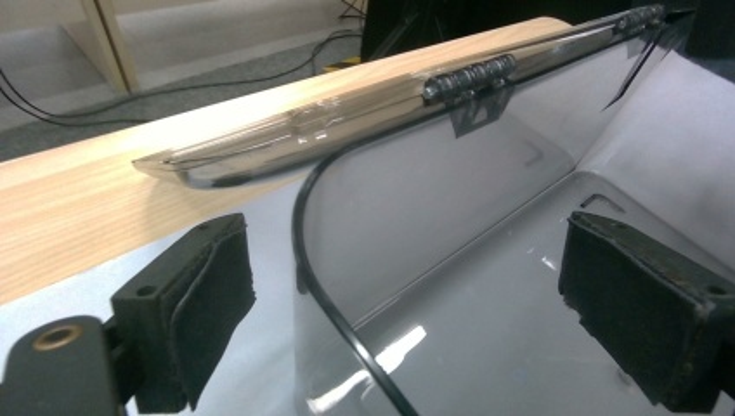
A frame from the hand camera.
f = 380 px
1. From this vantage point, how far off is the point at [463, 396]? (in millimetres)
approx. 137 mm
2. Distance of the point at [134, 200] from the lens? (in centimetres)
approx. 18.9 cm
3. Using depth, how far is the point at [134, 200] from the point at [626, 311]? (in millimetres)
approx. 206 mm
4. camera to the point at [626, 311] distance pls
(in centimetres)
approx. 7.5 cm
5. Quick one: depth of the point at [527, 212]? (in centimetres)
approx. 20.4 cm
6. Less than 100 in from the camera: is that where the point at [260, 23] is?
yes
